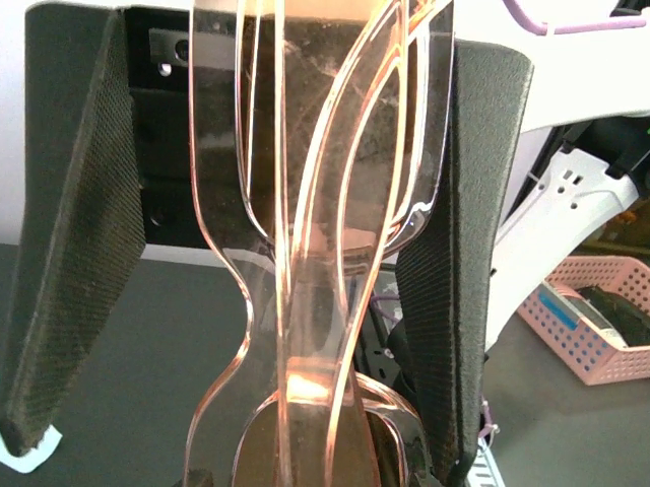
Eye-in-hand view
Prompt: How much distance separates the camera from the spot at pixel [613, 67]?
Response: ~283 millimetres

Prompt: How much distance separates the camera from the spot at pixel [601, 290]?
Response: ~810 millimetres

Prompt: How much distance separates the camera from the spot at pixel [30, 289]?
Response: ~68 millimetres

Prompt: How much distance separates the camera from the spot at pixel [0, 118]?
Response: ~543 millimetres

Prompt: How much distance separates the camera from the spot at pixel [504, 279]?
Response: ~392 millimetres

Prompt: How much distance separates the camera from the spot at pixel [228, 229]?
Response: ~78 millimetres

